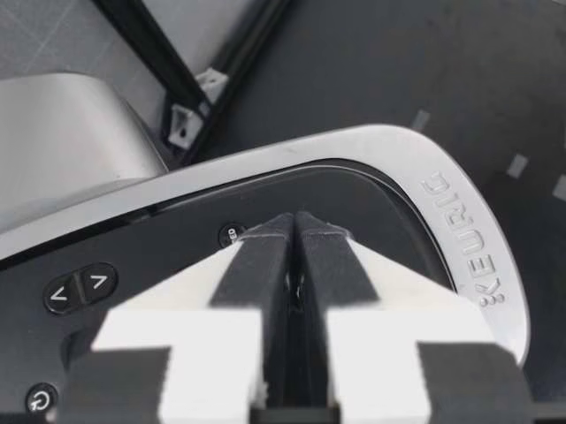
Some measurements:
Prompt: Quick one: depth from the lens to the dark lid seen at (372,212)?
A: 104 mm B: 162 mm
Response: B

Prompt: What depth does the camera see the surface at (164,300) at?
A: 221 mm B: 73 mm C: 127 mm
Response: B

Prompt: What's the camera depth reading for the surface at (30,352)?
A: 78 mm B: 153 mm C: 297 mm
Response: B

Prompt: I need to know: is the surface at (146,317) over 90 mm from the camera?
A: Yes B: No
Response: B

